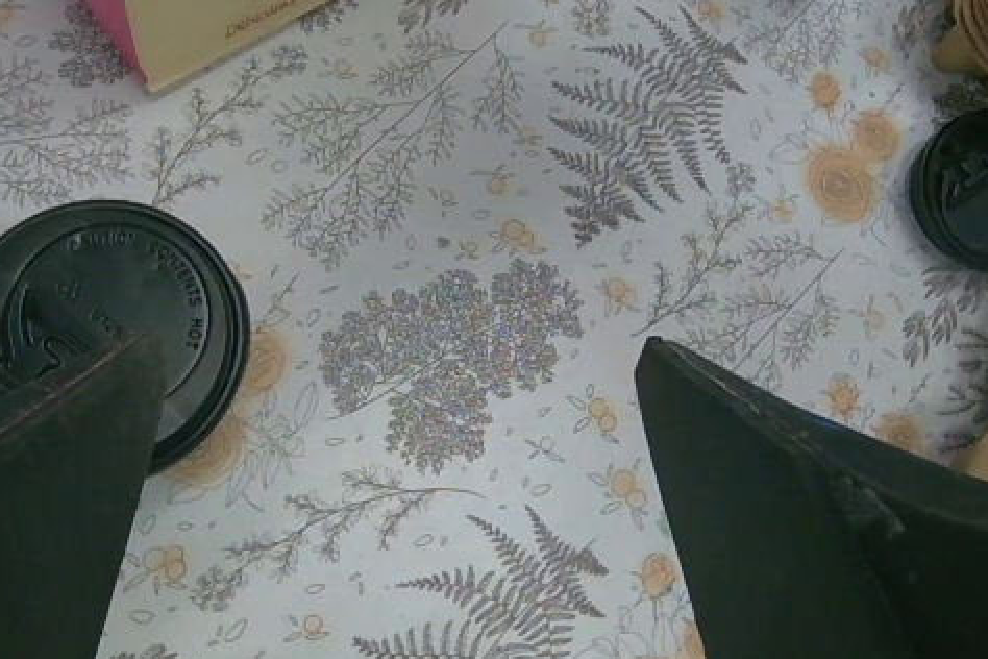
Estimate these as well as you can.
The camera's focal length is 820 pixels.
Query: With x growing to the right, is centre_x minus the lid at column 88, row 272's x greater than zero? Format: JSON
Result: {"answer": "yes"}
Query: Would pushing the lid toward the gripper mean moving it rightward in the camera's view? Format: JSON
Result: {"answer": "yes"}
